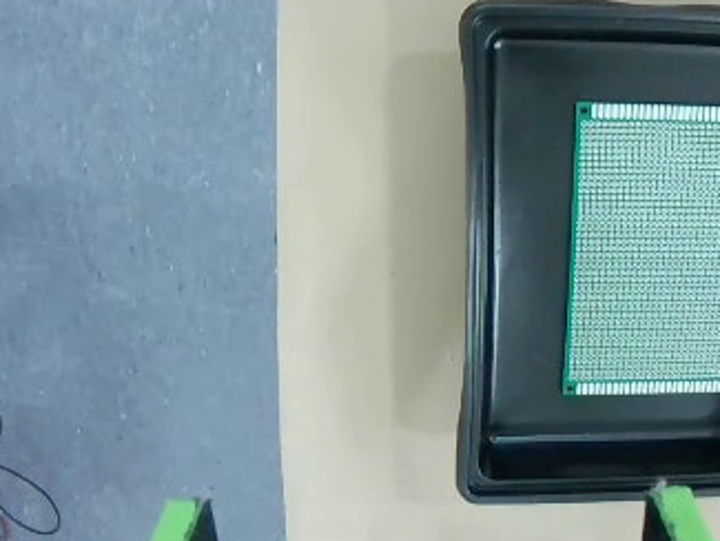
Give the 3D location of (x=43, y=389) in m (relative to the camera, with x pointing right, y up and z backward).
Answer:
(-0.594, -0.219, -1.408)

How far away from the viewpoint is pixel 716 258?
0.292 metres

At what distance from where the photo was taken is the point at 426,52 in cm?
28.1

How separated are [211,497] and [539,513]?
1.196 meters

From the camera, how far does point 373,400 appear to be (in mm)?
332

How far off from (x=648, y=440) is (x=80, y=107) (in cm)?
111.6

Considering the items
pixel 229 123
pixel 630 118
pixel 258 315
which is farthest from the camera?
pixel 258 315

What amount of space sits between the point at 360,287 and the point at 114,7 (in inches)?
39.96

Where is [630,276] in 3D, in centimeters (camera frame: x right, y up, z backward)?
(10.5, -0.2, -29.9)

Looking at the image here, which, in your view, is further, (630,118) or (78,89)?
(78,89)

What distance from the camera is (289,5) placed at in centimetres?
28.1

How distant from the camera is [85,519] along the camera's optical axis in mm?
1505

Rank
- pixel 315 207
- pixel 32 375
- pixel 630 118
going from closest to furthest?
pixel 630 118 < pixel 315 207 < pixel 32 375

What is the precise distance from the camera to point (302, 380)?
13.11 inches

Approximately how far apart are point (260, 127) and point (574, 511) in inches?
37.24

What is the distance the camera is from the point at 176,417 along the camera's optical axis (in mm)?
1387

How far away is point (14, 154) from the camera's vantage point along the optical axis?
1.259 m

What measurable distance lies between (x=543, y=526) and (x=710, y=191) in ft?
0.549

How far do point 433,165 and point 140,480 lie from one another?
1310mm

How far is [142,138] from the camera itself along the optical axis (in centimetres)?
122.3

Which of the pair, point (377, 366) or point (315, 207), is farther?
point (377, 366)

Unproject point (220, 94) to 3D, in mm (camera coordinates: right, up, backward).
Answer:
(-214, 265, -1184)
